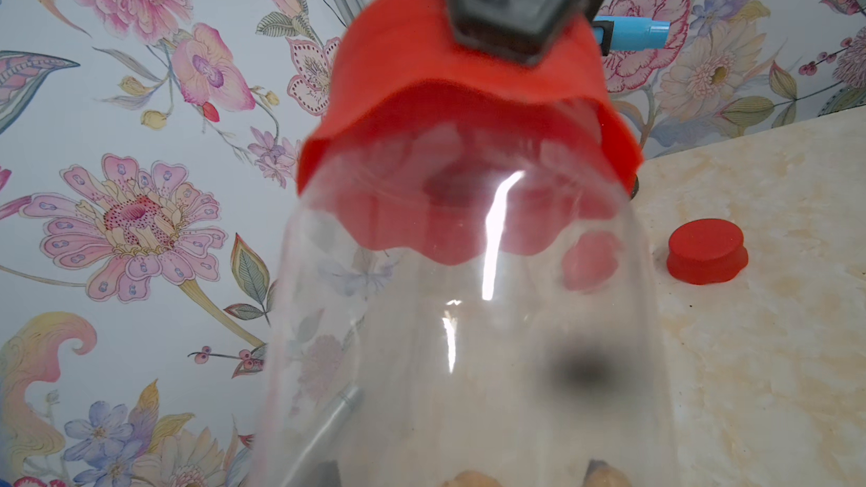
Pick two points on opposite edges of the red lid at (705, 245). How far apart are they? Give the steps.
Real size ≈ 7.0 cm
Edge pixels: (702, 219), (710, 283)
Apparent size = √((710 - 702)² + (283 - 219)²) = 64 px
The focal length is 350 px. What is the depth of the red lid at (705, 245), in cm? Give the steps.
Depth = focal length × real size / apparent size = 350 × 7.0 / 64 = 38.3 cm
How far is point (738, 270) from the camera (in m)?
0.360
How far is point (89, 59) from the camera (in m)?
0.348
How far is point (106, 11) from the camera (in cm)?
36.3
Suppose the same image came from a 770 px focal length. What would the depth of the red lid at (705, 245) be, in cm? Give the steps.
Depth = focal length × real size / apparent size = 770 × 7.0 / 64 = 84.2 cm
